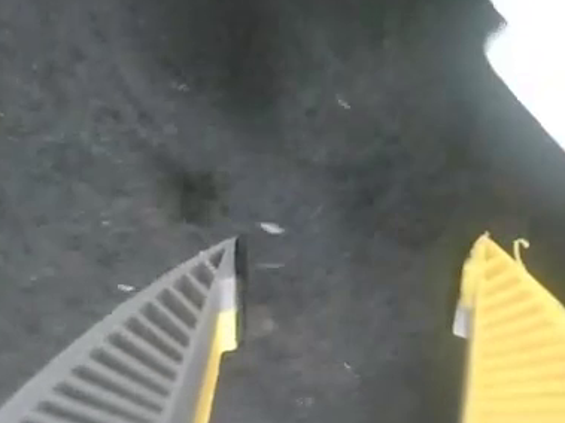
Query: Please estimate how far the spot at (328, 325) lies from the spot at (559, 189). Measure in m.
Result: 0.061
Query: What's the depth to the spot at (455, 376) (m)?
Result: 0.172
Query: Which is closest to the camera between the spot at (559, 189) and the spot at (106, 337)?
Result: spot at (106, 337)
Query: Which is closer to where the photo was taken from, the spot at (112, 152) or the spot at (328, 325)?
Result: spot at (112, 152)
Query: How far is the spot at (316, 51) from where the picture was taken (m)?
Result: 0.130
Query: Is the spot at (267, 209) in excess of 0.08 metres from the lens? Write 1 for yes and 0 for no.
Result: 1
